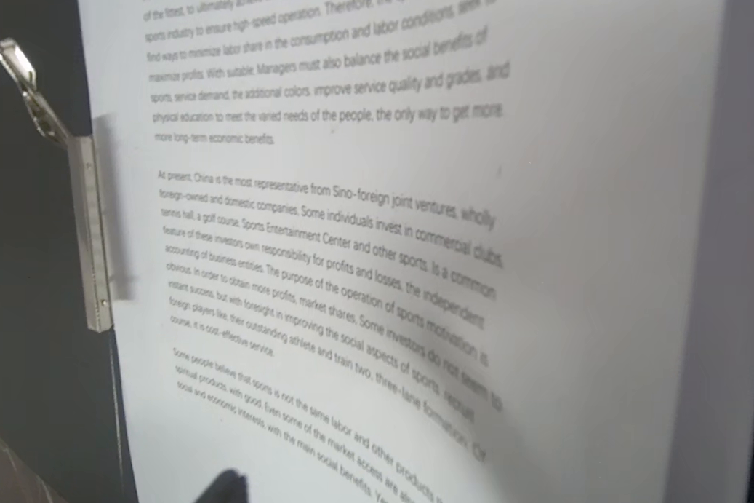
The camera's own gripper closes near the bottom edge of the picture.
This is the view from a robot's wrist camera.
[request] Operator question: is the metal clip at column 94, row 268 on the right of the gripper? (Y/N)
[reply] N
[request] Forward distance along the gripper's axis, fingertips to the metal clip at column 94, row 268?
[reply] Approx. 9.9 centimetres
